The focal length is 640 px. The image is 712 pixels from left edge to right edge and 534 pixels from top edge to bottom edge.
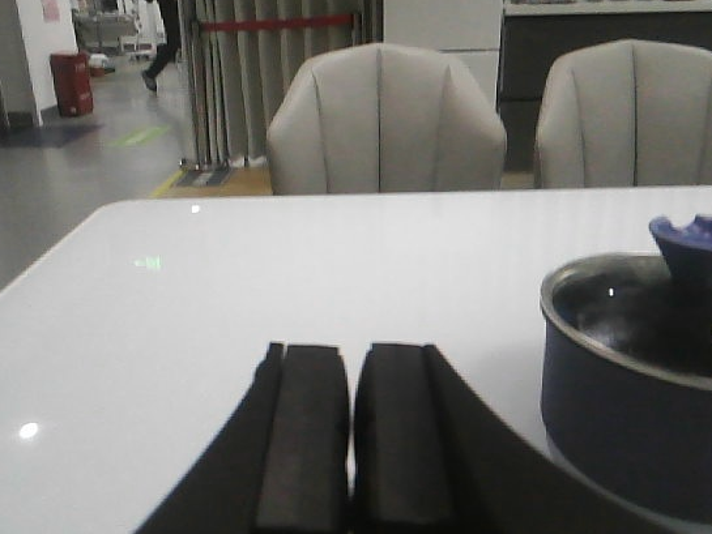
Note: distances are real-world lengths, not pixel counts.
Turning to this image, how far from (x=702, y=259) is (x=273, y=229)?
20.71 inches

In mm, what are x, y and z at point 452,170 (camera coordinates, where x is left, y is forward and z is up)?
(-198, 1305, 198)

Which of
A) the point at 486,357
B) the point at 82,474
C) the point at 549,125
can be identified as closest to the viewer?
the point at 82,474

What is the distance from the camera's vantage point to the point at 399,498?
81 mm

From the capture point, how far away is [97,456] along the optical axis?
1.350 feet

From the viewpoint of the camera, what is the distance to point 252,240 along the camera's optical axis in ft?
2.462

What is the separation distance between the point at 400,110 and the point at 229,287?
81.2 centimetres

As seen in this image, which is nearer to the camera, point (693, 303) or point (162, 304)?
point (693, 303)

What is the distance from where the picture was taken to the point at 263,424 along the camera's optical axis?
88mm

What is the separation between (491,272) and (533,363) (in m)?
0.171

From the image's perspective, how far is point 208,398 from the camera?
0.464 m

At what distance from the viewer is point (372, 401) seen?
0.322 feet

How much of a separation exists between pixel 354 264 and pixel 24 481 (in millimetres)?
372

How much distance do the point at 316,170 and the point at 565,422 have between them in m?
0.991

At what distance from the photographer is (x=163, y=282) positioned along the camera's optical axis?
650mm

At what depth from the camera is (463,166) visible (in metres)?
1.289

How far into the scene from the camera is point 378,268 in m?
0.672

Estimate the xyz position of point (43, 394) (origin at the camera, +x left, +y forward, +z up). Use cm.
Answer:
(22.7, 47.5, -9.3)

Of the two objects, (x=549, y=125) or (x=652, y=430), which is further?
(x=549, y=125)

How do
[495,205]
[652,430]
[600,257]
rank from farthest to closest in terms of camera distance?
[495,205]
[600,257]
[652,430]

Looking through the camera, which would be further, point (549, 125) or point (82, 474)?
point (549, 125)

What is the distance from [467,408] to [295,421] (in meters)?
0.024

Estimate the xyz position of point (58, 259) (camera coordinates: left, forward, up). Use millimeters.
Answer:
(329, 714, 9)
